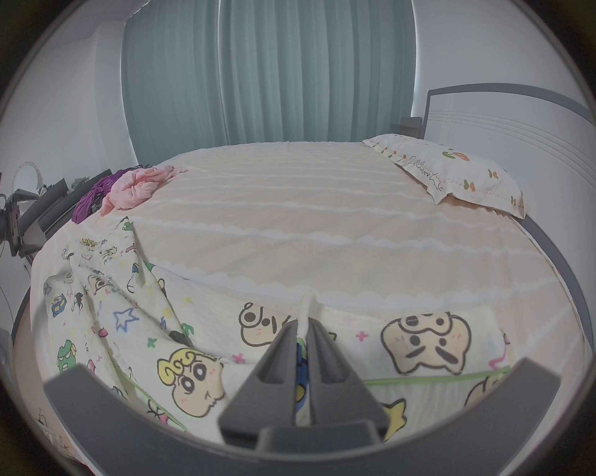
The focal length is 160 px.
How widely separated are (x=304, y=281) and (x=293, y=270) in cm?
1.7

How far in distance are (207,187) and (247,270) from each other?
301 mm

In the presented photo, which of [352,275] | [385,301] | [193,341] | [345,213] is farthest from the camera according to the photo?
[345,213]

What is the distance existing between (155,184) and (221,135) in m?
1.246

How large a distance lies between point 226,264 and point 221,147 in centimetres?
122.2

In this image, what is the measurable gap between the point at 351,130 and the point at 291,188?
1.291 metres

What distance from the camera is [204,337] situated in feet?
0.317

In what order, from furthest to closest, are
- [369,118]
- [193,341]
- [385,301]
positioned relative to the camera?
[369,118] → [385,301] → [193,341]

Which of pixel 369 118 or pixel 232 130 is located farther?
pixel 232 130

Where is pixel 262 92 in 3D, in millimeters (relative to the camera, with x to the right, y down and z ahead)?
(-295, -1227, 1044)

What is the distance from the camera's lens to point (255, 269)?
151 mm

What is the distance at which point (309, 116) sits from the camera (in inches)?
44.83

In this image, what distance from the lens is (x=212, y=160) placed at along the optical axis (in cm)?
64.8

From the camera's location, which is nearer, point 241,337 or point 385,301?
point 241,337

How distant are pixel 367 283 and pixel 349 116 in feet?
4.832

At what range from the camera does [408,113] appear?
0.977m

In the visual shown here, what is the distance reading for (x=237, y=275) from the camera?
0.476 feet

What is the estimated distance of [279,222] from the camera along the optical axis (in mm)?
217

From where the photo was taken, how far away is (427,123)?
0.726 m

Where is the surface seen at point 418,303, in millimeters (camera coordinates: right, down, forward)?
(106, 58, 115)

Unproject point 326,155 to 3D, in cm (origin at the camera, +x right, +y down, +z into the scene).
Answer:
(11.0, -32.3, 57.5)

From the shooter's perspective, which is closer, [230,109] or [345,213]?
[345,213]

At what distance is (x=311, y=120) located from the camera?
3.798 ft
